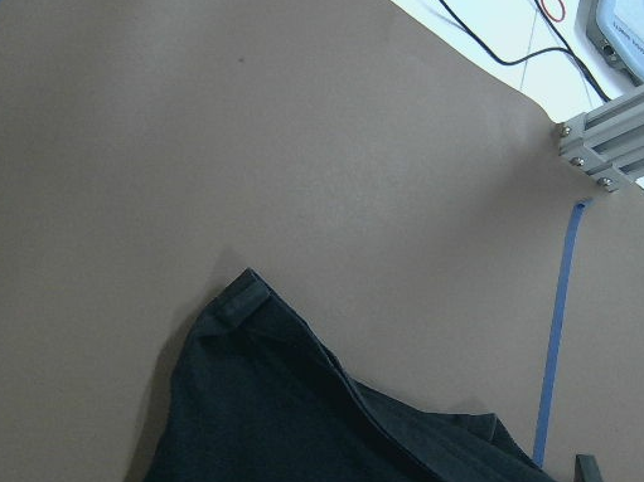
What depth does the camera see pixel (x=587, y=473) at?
approx. 38.9 cm

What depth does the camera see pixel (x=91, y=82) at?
approx. 30.2 cm

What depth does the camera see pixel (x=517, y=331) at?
approx. 39.6 cm

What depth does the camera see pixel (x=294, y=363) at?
approx. 30.2 cm

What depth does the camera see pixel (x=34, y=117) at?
approx. 28.3 cm

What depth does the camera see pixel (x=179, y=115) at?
approx. 32.1 cm

